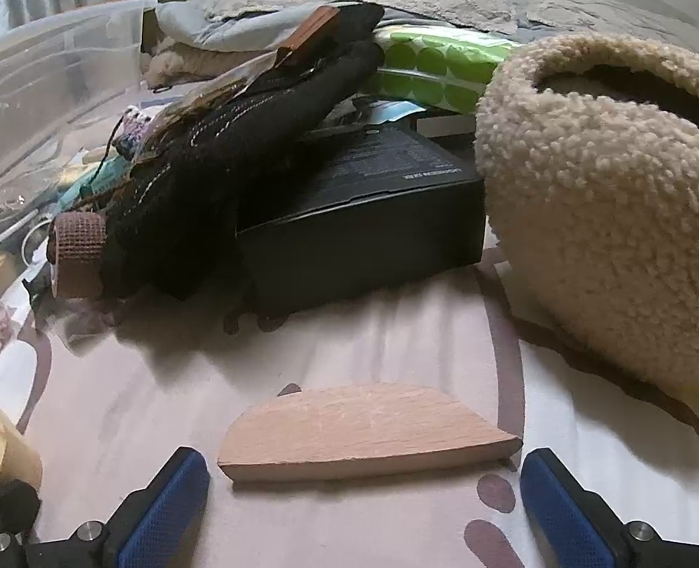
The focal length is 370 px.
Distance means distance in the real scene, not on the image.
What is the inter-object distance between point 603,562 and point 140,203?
0.545 feet

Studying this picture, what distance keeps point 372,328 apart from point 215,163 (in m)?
0.084

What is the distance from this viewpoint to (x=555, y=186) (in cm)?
9.8

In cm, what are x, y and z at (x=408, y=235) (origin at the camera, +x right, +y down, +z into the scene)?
(2.3, -1.9, 14.7)

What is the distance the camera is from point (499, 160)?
0.120 m

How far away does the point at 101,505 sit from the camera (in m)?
0.090

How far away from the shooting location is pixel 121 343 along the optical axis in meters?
0.148

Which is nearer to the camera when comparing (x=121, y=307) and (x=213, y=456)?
(x=213, y=456)

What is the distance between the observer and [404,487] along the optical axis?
9.6cm

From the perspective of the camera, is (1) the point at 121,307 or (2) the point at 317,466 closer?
(2) the point at 317,466

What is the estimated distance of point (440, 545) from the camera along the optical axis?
0.082 metres

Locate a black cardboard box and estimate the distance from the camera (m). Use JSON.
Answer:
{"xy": [363, 219], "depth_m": 0.138}

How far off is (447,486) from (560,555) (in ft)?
0.133

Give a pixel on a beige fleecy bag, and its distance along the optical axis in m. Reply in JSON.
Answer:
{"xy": [641, 213], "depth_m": 0.077}

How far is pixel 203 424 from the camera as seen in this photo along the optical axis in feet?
0.380

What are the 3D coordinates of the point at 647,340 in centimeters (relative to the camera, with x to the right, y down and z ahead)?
(9.8, 1.4, 9.3)

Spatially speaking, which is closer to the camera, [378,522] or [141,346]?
[378,522]

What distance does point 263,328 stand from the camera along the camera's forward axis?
0.490ft

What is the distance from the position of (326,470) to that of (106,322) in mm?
138
